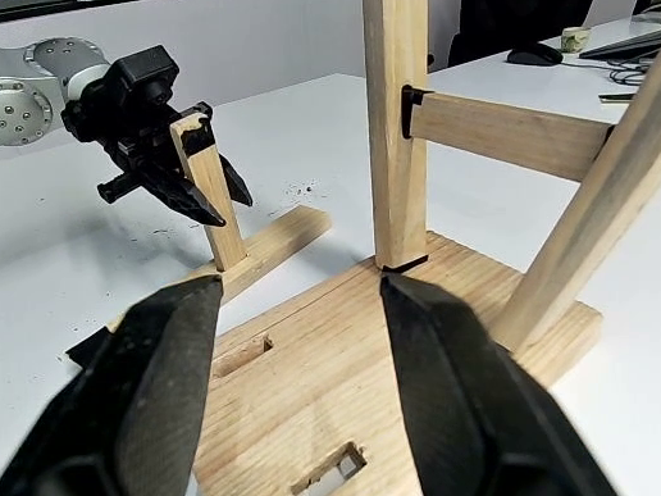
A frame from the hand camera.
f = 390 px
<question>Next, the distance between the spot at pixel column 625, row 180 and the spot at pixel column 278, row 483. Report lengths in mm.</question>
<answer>Roughly 184 millimetres</answer>
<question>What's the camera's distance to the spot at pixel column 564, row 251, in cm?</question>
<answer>Roughly 17.5 centimetres</answer>
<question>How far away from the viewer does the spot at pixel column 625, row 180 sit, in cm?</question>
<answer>Roughly 14.9 centimetres</answer>
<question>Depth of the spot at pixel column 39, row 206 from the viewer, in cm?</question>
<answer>Roughly 48.3 centimetres</answer>
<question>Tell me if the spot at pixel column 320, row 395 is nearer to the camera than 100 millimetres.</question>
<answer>No</answer>
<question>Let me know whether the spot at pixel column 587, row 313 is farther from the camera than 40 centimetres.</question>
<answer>No</answer>
